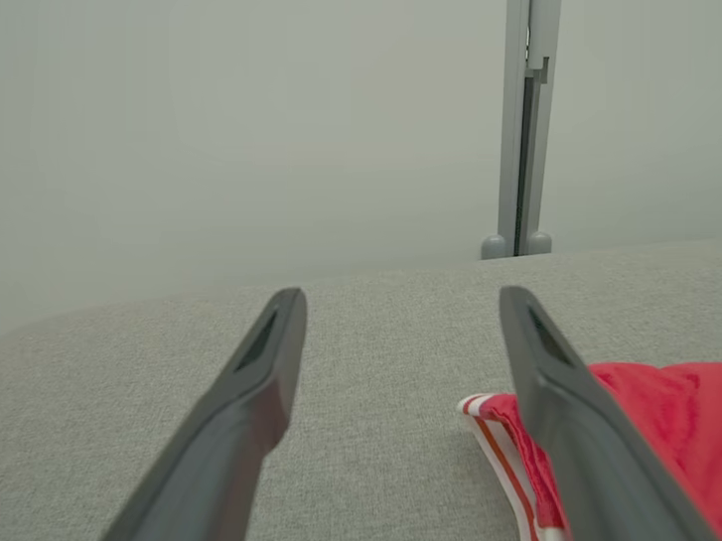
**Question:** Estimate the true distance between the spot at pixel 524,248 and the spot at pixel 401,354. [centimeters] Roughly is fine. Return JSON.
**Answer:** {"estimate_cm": 54}

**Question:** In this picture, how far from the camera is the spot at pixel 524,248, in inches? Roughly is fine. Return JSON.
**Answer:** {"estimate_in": 31}

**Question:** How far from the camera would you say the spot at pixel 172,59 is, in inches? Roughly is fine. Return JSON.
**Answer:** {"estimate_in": 26}

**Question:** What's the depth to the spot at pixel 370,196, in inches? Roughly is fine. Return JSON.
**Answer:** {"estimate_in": 29}

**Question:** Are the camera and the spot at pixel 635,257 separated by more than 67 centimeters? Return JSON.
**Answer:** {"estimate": false}

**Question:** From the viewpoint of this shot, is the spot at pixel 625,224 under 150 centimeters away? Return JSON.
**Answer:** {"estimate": true}

